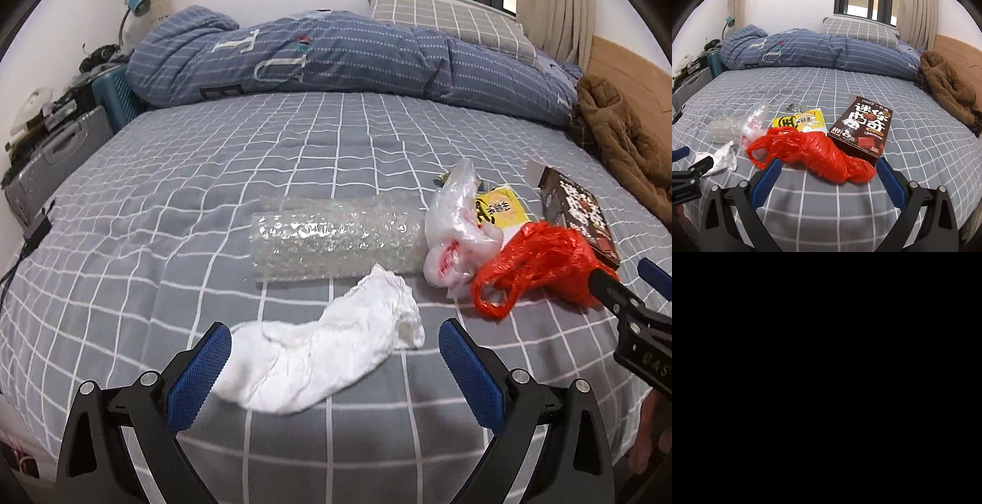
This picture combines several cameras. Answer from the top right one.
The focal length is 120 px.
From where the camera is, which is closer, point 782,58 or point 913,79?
point 782,58

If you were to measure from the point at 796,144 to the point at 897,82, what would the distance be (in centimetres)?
73.8

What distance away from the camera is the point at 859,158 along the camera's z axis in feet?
0.507

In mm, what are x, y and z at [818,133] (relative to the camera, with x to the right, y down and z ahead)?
(-15, 9, 164)

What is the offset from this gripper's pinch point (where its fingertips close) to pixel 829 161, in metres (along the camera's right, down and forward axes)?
(-0.001, 0.007, 0.013)

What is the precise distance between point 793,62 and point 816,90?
386 mm

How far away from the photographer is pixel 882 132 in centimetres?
19.2

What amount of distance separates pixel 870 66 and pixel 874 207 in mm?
712

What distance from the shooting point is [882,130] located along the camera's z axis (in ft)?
0.644

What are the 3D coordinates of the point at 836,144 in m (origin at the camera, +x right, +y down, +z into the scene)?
(0.010, 0.028, 0.180)

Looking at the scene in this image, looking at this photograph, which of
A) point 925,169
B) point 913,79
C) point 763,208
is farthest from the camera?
point 913,79

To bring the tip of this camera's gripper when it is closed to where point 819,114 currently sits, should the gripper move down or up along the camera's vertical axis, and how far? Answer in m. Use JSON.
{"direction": "up", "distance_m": 0.062}

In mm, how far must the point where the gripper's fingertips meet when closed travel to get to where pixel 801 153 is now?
42

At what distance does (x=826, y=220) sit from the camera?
0.387ft

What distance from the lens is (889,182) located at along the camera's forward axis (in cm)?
8.2

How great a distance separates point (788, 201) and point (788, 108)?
0.237 m

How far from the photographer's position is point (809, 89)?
415 mm

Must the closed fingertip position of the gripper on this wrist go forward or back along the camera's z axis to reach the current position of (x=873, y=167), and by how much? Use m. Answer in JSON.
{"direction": "forward", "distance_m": 0.022}

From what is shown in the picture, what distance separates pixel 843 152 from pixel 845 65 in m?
0.624

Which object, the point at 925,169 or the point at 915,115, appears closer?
the point at 925,169

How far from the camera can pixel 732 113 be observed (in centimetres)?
26.6

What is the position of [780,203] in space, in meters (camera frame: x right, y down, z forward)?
(-0.069, 0.107, 0.130)

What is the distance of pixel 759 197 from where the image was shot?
6.1 cm

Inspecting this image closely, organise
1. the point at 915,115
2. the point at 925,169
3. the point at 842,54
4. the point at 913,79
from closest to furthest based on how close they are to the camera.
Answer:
the point at 925,169 → the point at 915,115 → the point at 842,54 → the point at 913,79

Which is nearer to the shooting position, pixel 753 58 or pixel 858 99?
pixel 858 99

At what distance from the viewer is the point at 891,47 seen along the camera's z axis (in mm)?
614

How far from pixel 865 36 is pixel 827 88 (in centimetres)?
57.5
